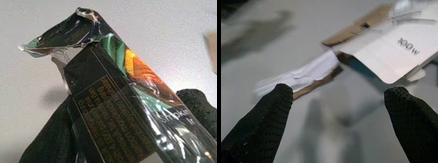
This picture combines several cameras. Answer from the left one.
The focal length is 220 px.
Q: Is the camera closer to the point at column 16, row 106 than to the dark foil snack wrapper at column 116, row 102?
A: nope
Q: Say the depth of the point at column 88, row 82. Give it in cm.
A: 7.2cm
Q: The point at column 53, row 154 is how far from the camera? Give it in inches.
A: 2.5in
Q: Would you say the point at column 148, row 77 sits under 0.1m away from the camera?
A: yep
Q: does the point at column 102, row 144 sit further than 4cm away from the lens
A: yep
